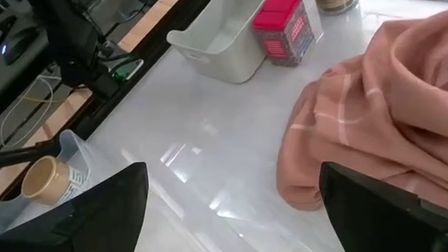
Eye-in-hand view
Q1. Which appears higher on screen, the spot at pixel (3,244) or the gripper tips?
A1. the gripper tips

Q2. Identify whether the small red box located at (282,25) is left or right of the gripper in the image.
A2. right

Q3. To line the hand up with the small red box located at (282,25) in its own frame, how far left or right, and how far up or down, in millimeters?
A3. 80 mm to the right / 39 mm up

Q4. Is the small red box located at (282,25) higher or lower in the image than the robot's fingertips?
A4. higher

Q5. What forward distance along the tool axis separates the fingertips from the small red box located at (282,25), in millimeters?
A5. 295 mm

